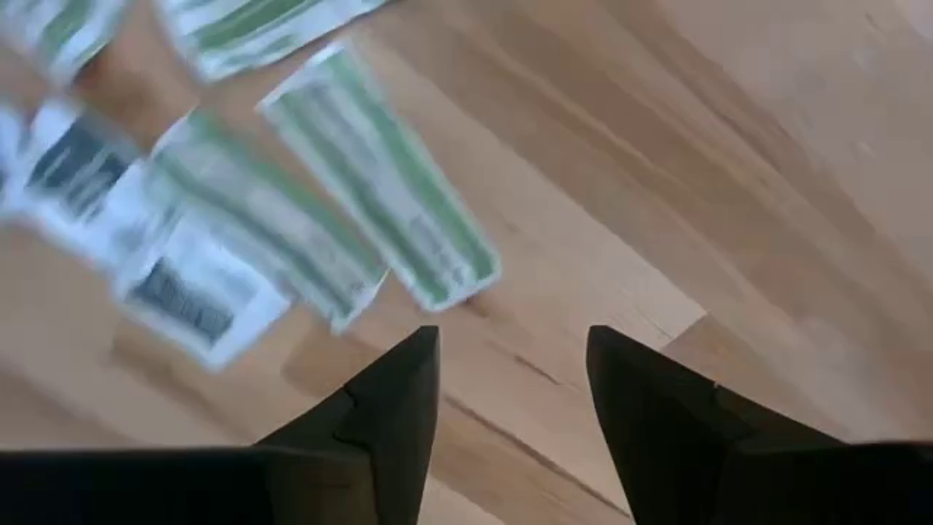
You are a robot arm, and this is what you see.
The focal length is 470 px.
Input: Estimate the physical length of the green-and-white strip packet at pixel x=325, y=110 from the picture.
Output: 9.0 cm
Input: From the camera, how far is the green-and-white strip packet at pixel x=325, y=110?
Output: 14.6 cm
